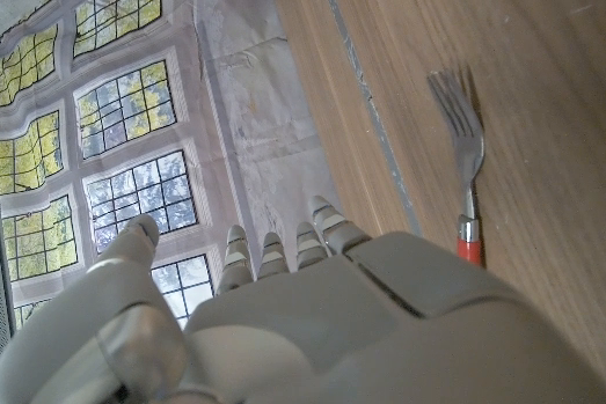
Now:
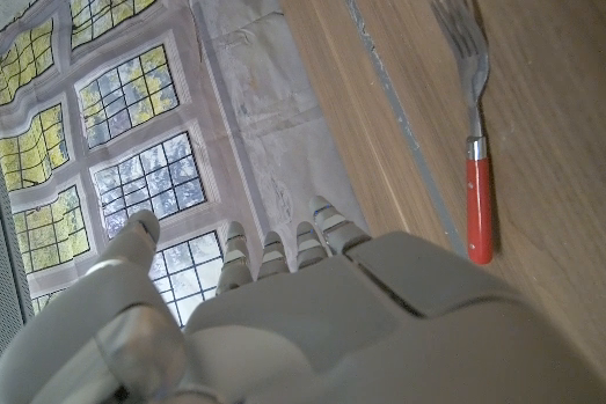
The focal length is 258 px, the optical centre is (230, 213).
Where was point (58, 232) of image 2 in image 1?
[47, 240]
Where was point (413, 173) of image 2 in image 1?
[405, 228]
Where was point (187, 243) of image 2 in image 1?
[175, 265]
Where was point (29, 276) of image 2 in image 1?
[14, 283]
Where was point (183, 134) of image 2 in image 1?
[178, 153]
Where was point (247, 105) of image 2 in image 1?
[245, 129]
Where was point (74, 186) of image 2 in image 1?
[66, 196]
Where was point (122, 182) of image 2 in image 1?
[114, 196]
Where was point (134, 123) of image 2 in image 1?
[130, 136]
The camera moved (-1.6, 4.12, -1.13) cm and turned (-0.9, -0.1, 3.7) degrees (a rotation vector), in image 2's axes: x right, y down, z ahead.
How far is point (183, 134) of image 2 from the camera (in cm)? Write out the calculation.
In image 1: (178, 153)
Lens distortion: small, but non-square pixels can throw off triangulation
Depth by eye ≈ 61.0 cm
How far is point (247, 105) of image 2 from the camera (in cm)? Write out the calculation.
In image 1: (245, 129)
Lens distortion: small, but non-square pixels can throw off triangulation
Depth by eye ≈ 58.7 cm
